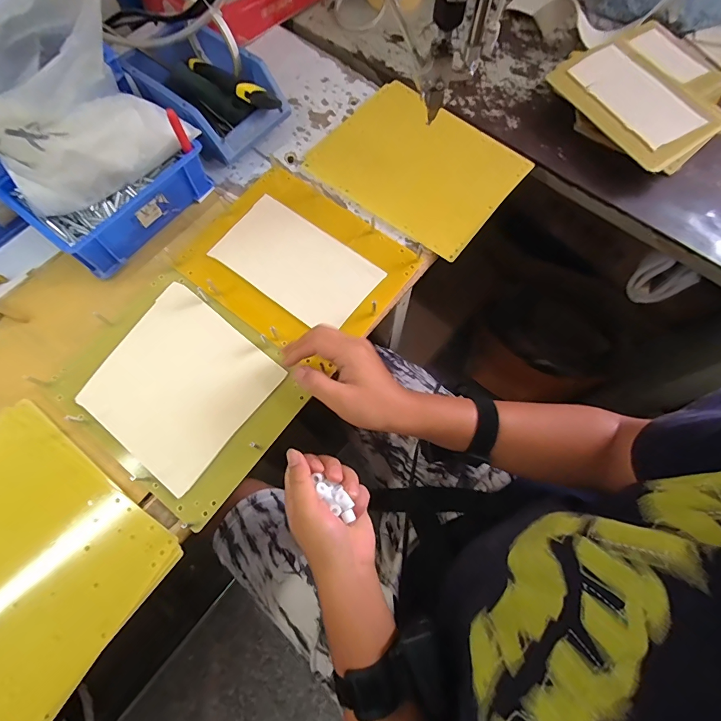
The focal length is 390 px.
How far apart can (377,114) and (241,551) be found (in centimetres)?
63.0

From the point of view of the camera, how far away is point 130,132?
424 mm

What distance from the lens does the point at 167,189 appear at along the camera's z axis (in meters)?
0.474

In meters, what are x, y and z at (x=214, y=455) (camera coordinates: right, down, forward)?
(-0.152, 0.099, 0.409)

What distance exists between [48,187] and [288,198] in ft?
0.844

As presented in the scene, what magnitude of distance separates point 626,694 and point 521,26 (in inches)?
33.31

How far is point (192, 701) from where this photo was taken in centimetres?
94.6

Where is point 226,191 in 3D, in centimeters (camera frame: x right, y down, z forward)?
(-17.8, -22.4, 52.2)

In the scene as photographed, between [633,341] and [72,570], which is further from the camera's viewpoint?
[633,341]

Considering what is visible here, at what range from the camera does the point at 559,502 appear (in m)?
0.405

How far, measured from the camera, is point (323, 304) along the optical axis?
0.465 m

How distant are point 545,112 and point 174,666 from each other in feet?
4.521

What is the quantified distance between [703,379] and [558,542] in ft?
1.801

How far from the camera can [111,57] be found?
468 mm

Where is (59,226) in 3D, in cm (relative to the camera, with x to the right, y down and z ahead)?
(-35.3, -15.7, 46.4)

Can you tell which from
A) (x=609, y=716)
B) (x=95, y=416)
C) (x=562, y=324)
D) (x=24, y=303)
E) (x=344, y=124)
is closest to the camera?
(x=609, y=716)

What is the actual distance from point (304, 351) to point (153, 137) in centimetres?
31.6

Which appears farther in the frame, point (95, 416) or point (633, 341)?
point (633, 341)

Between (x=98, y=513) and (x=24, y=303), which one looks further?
(x=24, y=303)

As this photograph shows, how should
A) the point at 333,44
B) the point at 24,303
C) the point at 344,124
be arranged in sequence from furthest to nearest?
the point at 333,44
the point at 344,124
the point at 24,303

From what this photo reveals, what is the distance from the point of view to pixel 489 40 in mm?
365

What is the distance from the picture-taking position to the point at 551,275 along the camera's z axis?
0.953 m

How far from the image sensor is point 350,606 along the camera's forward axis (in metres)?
0.334
